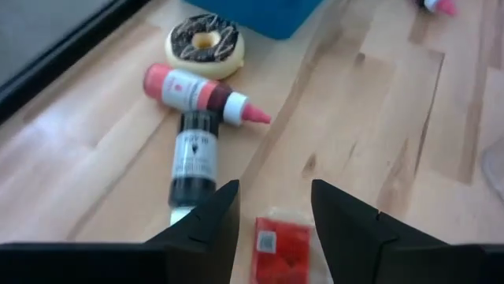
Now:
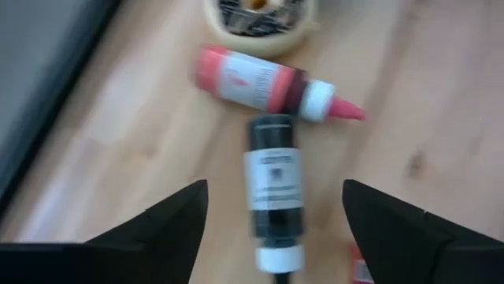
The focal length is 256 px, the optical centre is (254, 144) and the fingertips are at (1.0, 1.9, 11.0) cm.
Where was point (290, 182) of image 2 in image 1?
[204, 156]
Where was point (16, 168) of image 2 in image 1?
out of view
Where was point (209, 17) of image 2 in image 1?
[168, 48]
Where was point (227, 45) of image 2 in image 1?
[176, 66]
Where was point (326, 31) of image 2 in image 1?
[252, 70]
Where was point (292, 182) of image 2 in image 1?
[205, 157]
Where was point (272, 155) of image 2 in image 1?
[194, 134]
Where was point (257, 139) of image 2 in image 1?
[184, 125]
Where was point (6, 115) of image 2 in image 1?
out of view
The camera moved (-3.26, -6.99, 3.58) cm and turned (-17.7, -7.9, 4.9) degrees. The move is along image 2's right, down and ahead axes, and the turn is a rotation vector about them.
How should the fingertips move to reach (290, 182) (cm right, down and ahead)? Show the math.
In image 1: (204, 156)
Lens distortion: small
Corrected for the turn = (204, 156) rotated by (17.7, 7.9, -4.9) degrees = (237, 79)
Shift in y = 79 - 182 = -103 px
Pixels from centre = 79 - 144 = -65 px
Depth = (focal length × move down - pixels from centre × move ahead) / shift = (256 × (-6.99) - (-65) × 3.58) / (-103) = (-1789.44 - (-232.7)) / (-103) = -1556.74 / (-103) = 15.1 cm
Right of the camera = (x - centre x) × depth / focal length = (290 - 254) × 15.1 / 256 = 2.1 cm
Down from the camera = (y - centre y) × depth / focal length = (182 - 144) × 15.1 / 256 = 2.2 cm
Offset = (right, down, depth) - fingertips = (2.1, 2.2, 15.1) - (1.0, 1.9, 11.0) = (1.1, 0.3, 4.1) cm
Between the fingers? no
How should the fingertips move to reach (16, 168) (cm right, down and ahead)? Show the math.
In image 1: out of view, so can't triangulate
Estimated depth ≈ 21.2 cm
Right of the camera ≈ -20.0 cm
Down from the camera ≈ 2.0 cm
Offset = (right, down, depth) - fingertips = (-20.0, 2.0, 21.2) - (1.0, 1.9, 11.0) = (-21.0, 0.1, 10.2) cm
Between the fingers? no
